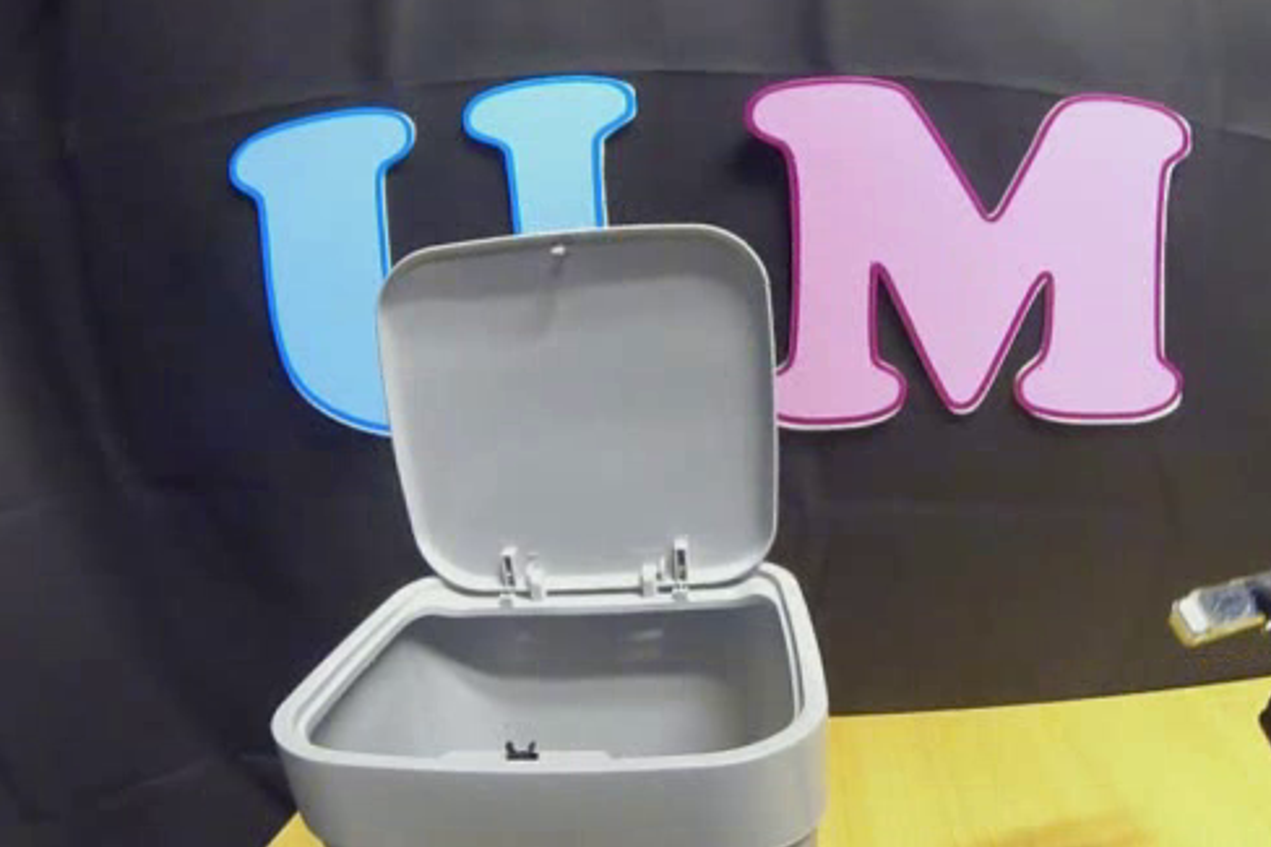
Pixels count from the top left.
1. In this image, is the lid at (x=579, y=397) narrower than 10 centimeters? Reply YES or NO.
NO
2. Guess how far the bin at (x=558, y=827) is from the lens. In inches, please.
9.8 inches
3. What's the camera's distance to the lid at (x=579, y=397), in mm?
400 millimeters
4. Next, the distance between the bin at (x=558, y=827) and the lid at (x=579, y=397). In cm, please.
24.0 centimeters
